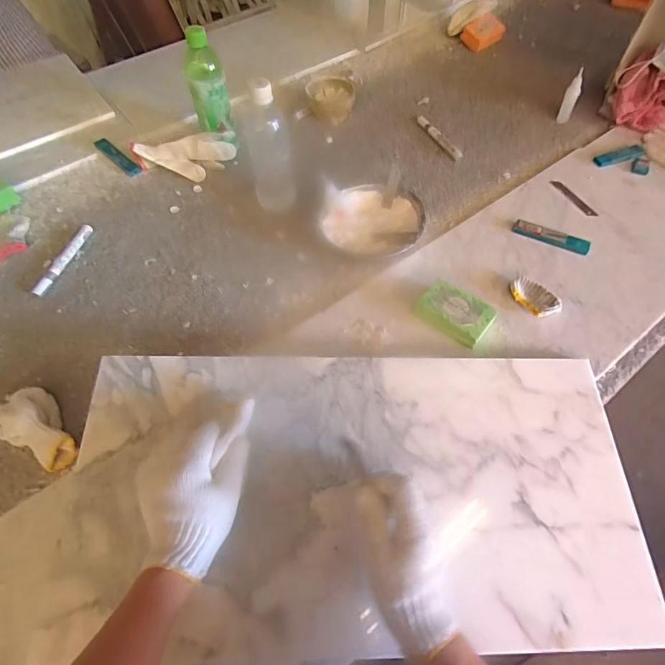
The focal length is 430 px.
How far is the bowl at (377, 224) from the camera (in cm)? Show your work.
Endpoints: (317, 220), (426, 220)
Real size ≈ 16.9 cm
Size in pixels = 426 − 317 = 109 px
Distance = focal length × real size ÷ size in pixels = 430 × 16.9 ÷ 109 = 66.7 cm
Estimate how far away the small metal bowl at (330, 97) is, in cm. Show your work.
Endpoints: (306, 96), (355, 96)
Real size ≈ 9.8 cm
Size in pixels = 355 − 306 = 49 px
Distance = focal length × real size ÷ size in pixels = 430 × 9.8 ÷ 49 = 86.0 cm
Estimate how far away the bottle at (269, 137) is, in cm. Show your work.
Endpoints: (259, 78), (280, 212)
Real size ≈ 20.8 cm
Size in pixels = √((280 − 259)² + (212 − 78)²) = 136 px
Distance = focal length × real size ÷ size in pixels = 430 × 20.8 ÷ 136 = 65.8 cm
